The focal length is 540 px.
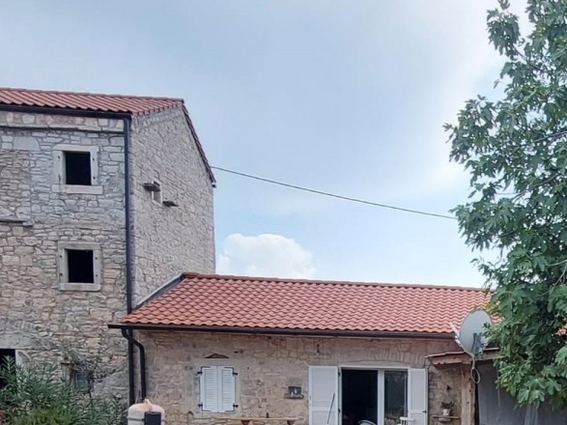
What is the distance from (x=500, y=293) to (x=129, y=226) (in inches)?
367

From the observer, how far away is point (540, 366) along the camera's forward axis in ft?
16.3

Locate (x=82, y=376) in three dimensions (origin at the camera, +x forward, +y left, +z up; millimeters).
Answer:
(11731, 4361, -3599)

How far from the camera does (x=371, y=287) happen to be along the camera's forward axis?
568 inches

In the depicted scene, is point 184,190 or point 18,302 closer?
point 18,302

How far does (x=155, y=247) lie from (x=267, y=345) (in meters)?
3.82

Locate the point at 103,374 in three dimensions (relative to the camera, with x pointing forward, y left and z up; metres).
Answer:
(11.78, 3.92, -3.58)

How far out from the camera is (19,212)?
490 inches

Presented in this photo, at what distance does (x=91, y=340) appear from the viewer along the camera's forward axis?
39.4 ft

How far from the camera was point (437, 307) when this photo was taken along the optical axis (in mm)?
13245

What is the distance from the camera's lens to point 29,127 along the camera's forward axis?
12681mm

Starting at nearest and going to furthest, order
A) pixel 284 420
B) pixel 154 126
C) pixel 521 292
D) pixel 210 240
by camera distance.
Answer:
pixel 521 292 < pixel 284 420 < pixel 154 126 < pixel 210 240

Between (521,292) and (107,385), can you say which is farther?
(107,385)

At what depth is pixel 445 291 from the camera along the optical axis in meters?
14.5

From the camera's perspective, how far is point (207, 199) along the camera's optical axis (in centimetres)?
1801

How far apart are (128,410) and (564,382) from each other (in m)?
8.33

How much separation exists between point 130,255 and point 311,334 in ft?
14.5

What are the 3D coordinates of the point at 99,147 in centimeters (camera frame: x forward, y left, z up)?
(1277, 411, 140)

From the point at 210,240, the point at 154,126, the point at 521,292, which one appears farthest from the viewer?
the point at 210,240

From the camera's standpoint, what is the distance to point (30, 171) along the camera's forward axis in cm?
1260

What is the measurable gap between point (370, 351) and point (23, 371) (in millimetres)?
7214

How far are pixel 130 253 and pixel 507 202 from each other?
9388 mm

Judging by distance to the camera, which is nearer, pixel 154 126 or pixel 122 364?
pixel 122 364
